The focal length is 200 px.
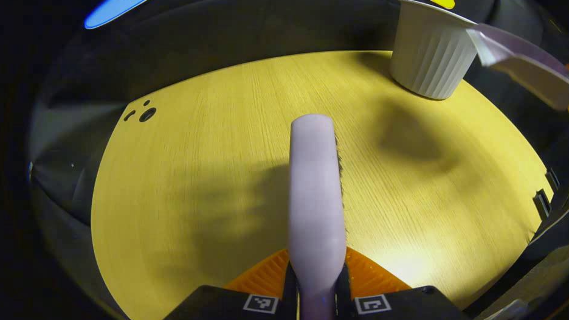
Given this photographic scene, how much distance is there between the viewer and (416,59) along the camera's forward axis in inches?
10.88

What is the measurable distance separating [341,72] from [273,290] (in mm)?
452

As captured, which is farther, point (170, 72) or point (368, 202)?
point (170, 72)

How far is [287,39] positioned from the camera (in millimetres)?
373

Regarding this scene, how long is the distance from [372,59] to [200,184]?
522mm

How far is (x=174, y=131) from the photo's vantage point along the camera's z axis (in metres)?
0.313

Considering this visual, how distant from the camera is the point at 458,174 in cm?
21.6

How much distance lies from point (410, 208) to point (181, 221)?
293mm

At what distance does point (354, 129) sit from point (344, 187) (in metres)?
0.111

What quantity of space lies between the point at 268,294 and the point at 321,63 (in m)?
0.487

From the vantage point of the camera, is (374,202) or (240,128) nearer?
(374,202)

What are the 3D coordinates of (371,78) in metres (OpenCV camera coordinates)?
(0.188, -0.209, 0.369)

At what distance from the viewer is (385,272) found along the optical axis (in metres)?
0.091

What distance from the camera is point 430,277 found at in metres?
0.142

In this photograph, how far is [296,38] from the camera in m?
0.376

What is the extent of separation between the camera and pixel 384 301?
0.189ft

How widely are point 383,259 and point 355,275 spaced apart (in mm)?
111

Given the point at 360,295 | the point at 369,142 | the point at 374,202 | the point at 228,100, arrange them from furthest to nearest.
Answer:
1. the point at 228,100
2. the point at 369,142
3. the point at 374,202
4. the point at 360,295

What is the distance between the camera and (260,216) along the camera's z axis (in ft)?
0.709

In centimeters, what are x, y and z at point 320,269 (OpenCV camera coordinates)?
(1.9, 7.5, 9.9)

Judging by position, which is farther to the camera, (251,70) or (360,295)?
(251,70)

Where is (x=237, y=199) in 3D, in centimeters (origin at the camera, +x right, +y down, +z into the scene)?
(-5.9, 5.5, 23.1)

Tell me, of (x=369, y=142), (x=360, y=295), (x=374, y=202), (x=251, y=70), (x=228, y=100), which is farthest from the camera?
(x=251, y=70)
